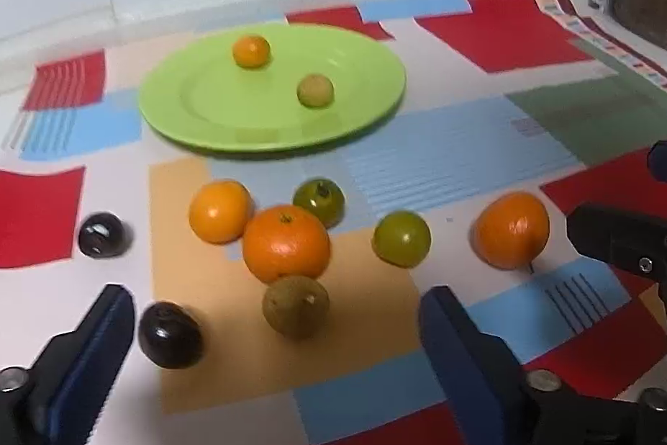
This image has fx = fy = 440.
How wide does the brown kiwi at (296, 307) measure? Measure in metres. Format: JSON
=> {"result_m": 0.03}
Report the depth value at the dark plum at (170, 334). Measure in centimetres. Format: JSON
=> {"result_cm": 17}
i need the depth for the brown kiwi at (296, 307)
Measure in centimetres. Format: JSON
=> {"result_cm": 18}
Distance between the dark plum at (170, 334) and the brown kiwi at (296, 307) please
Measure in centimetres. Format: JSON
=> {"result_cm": 5}
